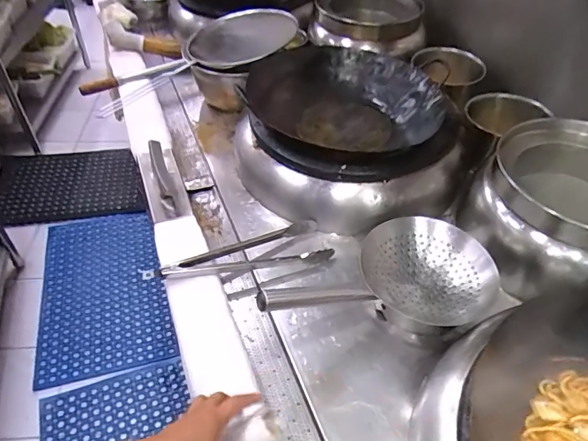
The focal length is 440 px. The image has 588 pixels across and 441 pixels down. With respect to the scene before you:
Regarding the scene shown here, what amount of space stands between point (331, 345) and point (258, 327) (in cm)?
13.1

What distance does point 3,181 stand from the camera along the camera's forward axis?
2.155 m

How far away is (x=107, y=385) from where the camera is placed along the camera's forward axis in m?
1.467

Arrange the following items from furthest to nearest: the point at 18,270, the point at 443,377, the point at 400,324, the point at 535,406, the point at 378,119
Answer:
the point at 18,270 > the point at 378,119 > the point at 400,324 > the point at 443,377 > the point at 535,406

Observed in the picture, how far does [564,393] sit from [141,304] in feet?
4.747

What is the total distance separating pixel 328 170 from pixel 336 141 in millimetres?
169

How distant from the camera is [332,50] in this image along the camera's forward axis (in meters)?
1.162

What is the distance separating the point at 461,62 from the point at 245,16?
2.053 ft

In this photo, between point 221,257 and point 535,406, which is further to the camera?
point 221,257

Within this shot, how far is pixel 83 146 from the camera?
242.9cm

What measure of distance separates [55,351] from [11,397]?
189 mm

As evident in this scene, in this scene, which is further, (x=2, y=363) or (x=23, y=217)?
(x=23, y=217)

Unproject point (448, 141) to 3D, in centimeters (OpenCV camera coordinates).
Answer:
(32.7, -16.8, 93.2)

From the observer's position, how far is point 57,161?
228.6 centimetres

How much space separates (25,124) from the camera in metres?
2.297

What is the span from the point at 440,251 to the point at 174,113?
80.0 centimetres

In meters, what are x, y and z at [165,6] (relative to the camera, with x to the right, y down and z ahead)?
(-0.460, -0.766, 1.580)

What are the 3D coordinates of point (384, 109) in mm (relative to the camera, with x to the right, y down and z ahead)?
(222, -275, 1091)

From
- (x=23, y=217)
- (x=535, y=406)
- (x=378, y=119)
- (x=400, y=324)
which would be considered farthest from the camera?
(x=23, y=217)

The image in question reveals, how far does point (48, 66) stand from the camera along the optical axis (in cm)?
240.8

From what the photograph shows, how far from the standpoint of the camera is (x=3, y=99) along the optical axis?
220.5 centimetres

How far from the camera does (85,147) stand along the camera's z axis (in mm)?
2427

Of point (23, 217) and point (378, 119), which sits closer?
point (378, 119)
